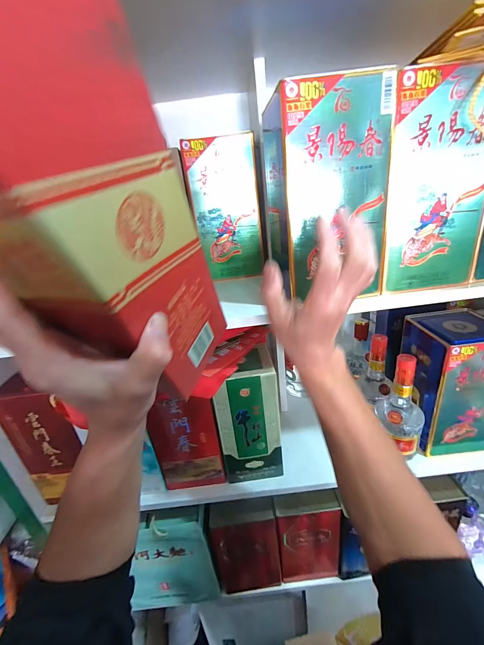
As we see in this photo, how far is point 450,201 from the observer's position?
379 millimetres

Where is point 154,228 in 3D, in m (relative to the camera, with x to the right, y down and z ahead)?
(-0.060, -0.065, 0.190)

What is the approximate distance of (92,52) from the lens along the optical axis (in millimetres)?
136

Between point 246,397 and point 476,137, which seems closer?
point 476,137

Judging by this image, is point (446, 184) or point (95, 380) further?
point (446, 184)

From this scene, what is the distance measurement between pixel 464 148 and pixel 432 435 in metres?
0.526

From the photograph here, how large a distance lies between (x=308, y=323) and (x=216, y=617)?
1.157 metres

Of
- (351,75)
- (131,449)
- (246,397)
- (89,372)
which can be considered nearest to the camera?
(89,372)

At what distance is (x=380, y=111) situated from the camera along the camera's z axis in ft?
1.095

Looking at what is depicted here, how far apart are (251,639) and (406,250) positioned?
1254 mm

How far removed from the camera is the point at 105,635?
0.922 ft

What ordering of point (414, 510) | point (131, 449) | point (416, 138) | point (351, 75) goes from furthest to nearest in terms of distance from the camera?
1. point (416, 138)
2. point (351, 75)
3. point (414, 510)
4. point (131, 449)

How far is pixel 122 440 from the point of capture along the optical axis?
0.239 m

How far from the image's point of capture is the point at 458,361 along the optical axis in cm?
50.2

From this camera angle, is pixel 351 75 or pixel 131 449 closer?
pixel 131 449

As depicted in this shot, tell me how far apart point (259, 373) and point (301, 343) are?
204 millimetres

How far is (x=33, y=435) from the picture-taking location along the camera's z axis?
0.518m

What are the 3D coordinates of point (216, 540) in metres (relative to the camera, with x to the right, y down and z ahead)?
(-0.060, 0.509, 0.643)

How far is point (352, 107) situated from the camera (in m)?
0.329

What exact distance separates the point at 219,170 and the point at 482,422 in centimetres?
73.5

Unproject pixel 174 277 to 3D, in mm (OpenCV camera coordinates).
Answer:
(-55, -36, 223)

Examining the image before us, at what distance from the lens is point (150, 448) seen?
0.545 metres
